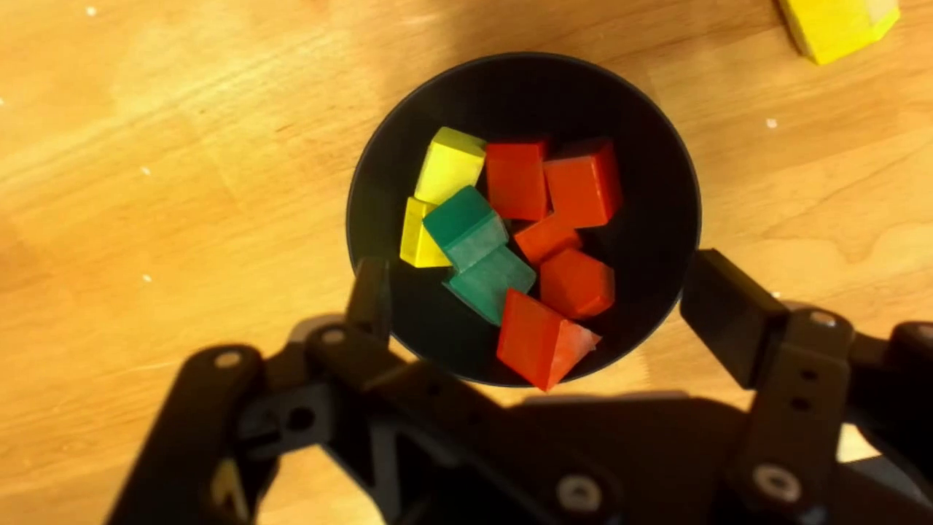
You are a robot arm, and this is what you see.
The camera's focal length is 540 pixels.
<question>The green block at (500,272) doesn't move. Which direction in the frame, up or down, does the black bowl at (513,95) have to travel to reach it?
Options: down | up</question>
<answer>down</answer>
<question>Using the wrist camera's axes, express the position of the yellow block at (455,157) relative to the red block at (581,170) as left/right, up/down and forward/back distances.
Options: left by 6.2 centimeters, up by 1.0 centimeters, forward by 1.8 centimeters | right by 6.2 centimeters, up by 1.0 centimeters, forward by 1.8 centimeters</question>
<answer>left by 6.2 centimeters, up by 1.0 centimeters, forward by 1.8 centimeters</answer>
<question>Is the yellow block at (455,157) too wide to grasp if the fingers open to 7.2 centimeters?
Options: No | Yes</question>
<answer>No</answer>
